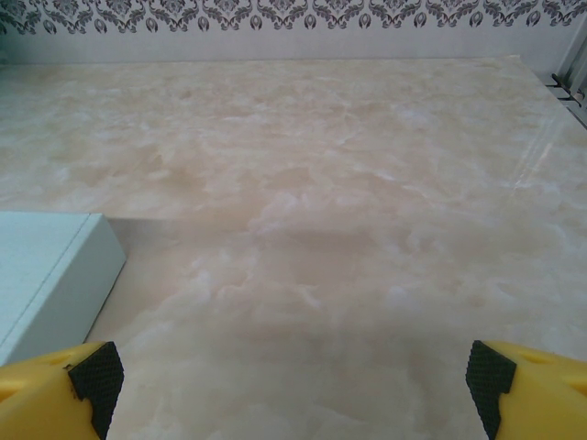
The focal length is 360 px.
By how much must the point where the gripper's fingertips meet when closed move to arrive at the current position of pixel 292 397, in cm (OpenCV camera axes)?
(-0.1, 4.5, 7.4)

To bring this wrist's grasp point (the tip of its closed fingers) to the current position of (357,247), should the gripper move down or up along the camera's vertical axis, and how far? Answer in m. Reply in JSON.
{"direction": "up", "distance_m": 0.020}

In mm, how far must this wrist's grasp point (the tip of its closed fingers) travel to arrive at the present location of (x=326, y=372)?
90

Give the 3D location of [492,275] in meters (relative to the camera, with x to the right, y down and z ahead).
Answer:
(0.116, 0.030, 0.209)

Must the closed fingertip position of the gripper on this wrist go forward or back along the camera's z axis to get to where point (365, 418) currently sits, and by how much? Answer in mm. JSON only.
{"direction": "forward", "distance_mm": 66}

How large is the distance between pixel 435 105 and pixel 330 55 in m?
0.15

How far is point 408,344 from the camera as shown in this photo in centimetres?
18.2

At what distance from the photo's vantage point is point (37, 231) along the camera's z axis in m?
0.19

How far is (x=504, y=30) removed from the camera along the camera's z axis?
39.2 centimetres

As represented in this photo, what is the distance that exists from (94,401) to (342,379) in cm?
11.8

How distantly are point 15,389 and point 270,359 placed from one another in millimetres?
123

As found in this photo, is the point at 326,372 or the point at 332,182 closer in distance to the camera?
the point at 326,372

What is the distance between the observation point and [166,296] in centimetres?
20.7

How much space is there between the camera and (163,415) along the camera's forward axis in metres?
0.16

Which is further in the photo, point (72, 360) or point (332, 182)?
point (332, 182)

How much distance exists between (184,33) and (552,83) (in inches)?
16.63

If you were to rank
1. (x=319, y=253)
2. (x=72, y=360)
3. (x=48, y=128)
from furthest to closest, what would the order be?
(x=48, y=128)
(x=319, y=253)
(x=72, y=360)

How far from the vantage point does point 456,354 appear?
17.8 centimetres

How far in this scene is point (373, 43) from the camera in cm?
40.7

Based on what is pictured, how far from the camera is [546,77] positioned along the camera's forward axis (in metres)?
0.41

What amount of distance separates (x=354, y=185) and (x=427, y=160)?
6.7 cm

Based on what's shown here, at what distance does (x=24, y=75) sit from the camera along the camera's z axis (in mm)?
417

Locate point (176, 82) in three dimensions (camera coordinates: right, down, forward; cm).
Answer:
(-12.8, -15.5, 39.2)

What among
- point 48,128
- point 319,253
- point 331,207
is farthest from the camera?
point 48,128

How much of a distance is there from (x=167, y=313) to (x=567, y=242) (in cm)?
24.6

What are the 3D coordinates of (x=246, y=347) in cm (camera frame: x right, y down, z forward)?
(-2.4, 6.3, 18.4)

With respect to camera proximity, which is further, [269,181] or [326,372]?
[269,181]
